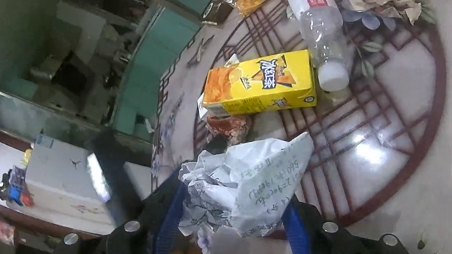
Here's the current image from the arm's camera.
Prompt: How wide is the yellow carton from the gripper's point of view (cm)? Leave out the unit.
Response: 6.4

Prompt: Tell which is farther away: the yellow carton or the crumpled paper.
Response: yellow carton

